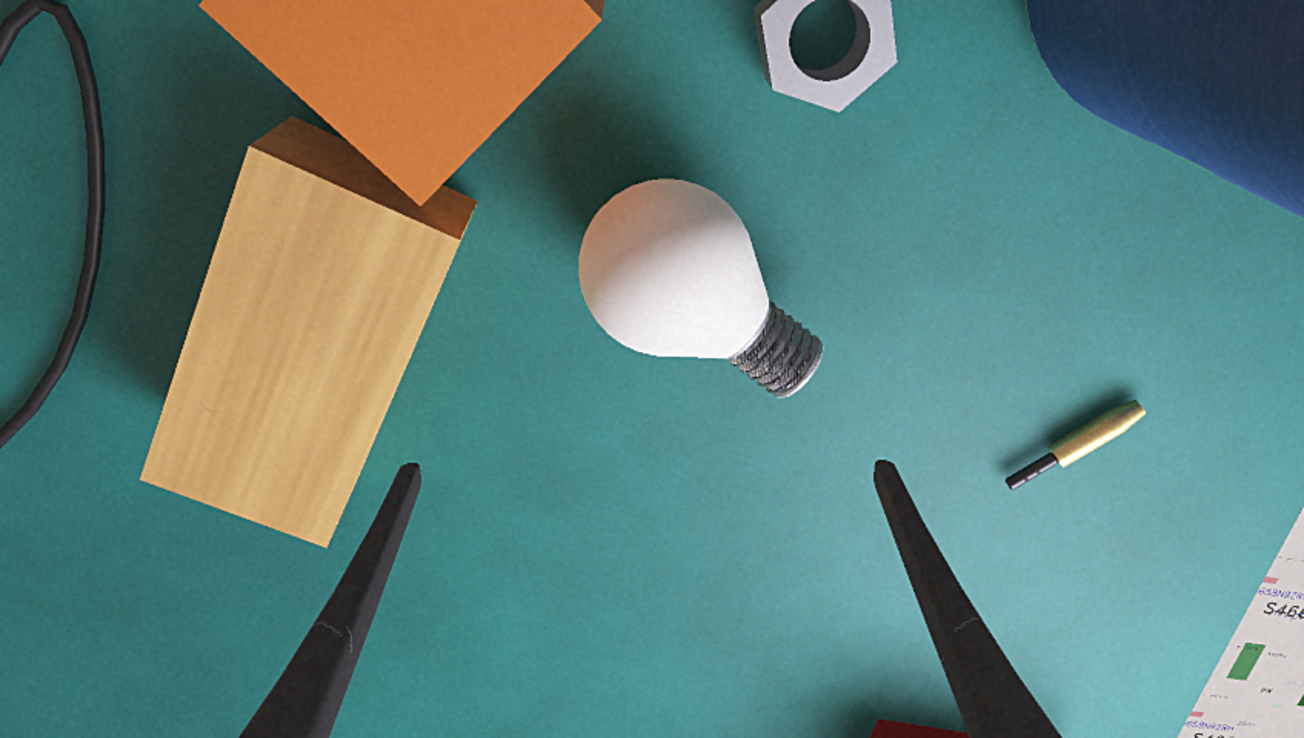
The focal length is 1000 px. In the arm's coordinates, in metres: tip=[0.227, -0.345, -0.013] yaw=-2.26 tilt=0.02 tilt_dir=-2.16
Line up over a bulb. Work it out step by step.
Bulb: pixel (689, 285)
Spot straight below the gripper: (641, 319)
Error right in the picture: about 0.009 m
Error up in the picture: about 0.008 m
Picture right, in the arm's axes = (cos(yaw), sin(yaw)) = (cos(-2.26), sin(-2.26)) = (-0.636, -0.772)
Picture up, in the arm's axes = (-sin(yaw), cos(yaw)) = (0.772, -0.636)
Move = error right * picture right + error up * picture up = 0.009 * (-0.636, -0.772) + 0.008 * (0.772, -0.636) = (0.000, -0.012) m
Target = tip + move = (0.227, -0.345) + (0.000, -0.012) = (0.227, -0.357) m
Distance to move = sqrt(0.000^2 + (-0.012)^2) = 0.012 m
Lined up to begin with (within 0.02 m)? 0.012 < 0.02, so yes
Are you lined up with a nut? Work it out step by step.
Nut: pixel (832, 79)
Spot straight below the gripper: (641, 319)
Error right in the picture: about 0.040 m
Error up in the picture: about 0.043 m
Picture right, in the arm's axes = (cos(yaw), sin(yaw)) = (cos(-2.26), sin(-2.26)) = (-0.636, -0.772)
Picture up, in the arm's axes = (-sin(yaw), cos(yaw)) = (0.772, -0.636)
Move = error right * picture right + error up * picture up = 0.040 * (-0.636, -0.772) + 0.043 * (0.772, -0.636) = (0.008, -0.058) m
Target = tip + move = (0.227, -0.345) + (0.008, -0.058) = (0.235, -0.403) m
Distance to move = sqrt(0.008^2 + (-0.058)^2) = 0.059 m
Lined up (within 0.02 m)? 0.059 >= 0.02, so no
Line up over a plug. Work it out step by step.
Plug: pixel (1081, 442)
Spot straight below the gripper: (641, 319)
Error right in the picture: about 0.110 m
Error up in the picture: about -0.048 m
Picture right, in the arm's axes = (cos(yaw), sin(yaw)) = (cos(-2.26), sin(-2.26)) = (-0.636, -0.772)
Picture up, in the arm's axes = (-sin(yaw), cos(yaw)) = (0.772, -0.636)
Move = error right * picture right + error up * picture up = 0.110 * (-0.636, -0.772) + (-0.048) * (0.772, -0.636) = (-0.107, -0.054) m
Target = tip + move = (0.227, -0.345) + (-0.107, -0.054) = (0.120, -0.399) m
Distance to move = sqrt((-0.107)^2 + (-0.054)^2) = 0.120 m
Lined up to begin with (within 0.02 m)? 0.120 >= 0.02, so no
